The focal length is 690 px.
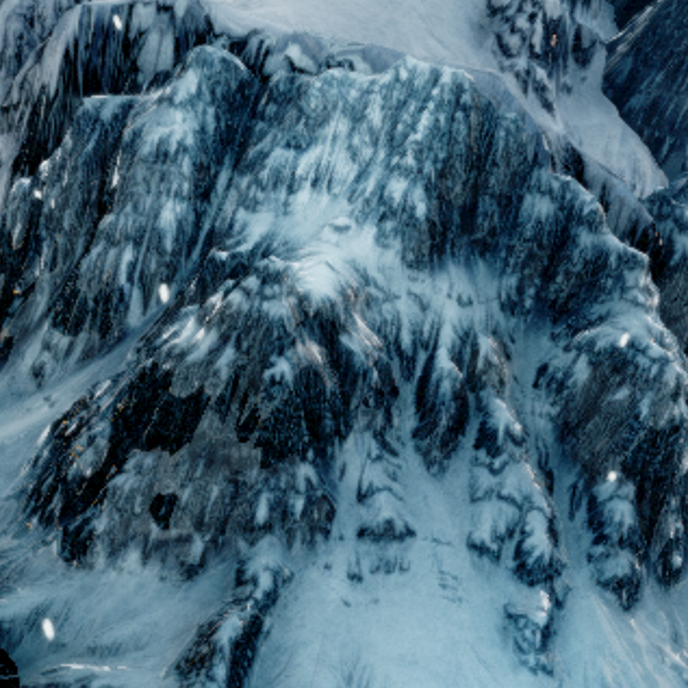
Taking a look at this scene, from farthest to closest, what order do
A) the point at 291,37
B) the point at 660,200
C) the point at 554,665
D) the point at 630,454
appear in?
the point at 660,200, the point at 291,37, the point at 630,454, the point at 554,665

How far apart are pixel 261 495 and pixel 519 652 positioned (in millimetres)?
2870

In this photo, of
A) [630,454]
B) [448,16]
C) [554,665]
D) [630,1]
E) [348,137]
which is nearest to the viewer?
[554,665]

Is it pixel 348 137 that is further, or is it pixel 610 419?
pixel 348 137

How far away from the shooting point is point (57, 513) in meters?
6.51

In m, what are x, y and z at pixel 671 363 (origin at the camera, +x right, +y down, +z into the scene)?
(3.65, 0.25, 7.72)

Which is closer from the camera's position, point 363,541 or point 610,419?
point 363,541

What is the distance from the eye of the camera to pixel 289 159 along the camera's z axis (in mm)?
8699

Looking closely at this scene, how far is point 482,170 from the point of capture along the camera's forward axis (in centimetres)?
876

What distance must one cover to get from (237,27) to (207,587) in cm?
714

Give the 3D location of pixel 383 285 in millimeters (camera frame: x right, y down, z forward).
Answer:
(441, -587, 7903)

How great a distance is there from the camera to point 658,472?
7.75 metres

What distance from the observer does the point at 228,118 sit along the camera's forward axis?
359 inches

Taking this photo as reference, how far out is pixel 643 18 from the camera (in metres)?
19.4

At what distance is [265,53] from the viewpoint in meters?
9.45

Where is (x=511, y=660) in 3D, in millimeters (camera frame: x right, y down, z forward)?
(1583, 2979, 6072)

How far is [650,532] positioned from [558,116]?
498 inches

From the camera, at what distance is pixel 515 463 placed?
24.1ft

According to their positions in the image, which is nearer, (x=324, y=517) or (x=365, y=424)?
(x=324, y=517)

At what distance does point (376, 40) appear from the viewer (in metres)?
15.1

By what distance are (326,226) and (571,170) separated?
3730 mm

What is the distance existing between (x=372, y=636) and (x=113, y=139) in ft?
21.5

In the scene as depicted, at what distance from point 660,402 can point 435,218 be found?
10.8 feet
